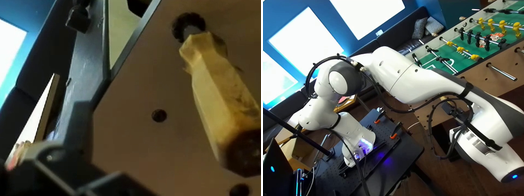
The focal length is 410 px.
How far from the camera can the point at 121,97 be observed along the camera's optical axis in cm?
37.5

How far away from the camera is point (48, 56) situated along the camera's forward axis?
3198 millimetres

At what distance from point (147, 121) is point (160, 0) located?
117mm

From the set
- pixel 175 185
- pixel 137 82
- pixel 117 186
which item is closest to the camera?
pixel 117 186

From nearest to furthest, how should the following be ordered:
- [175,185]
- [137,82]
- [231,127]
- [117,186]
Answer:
[117,186] < [231,127] < [137,82] < [175,185]

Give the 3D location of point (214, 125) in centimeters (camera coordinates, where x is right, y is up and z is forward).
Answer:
(4.1, -1.3, 20.2)

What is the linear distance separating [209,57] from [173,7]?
0.098m

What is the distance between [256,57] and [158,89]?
0.302ft

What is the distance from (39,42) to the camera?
3167 mm

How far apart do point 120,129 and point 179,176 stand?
8.4 centimetres

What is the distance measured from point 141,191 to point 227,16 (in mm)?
277

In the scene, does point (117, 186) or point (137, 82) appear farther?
point (137, 82)

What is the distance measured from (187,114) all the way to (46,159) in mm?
284

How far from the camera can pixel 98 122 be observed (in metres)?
0.387

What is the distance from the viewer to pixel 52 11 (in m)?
3.102

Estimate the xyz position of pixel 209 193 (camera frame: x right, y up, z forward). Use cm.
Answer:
(8.3, -10.0, 43.7)

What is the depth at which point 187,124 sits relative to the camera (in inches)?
15.44

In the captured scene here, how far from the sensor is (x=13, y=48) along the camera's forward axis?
4.122m

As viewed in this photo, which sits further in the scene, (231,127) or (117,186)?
(231,127)

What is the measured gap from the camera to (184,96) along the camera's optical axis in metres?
0.378

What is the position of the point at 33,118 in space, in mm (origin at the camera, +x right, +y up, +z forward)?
(-432, -90, 1811)

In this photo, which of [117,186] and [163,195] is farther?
[163,195]

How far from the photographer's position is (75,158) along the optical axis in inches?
4.56
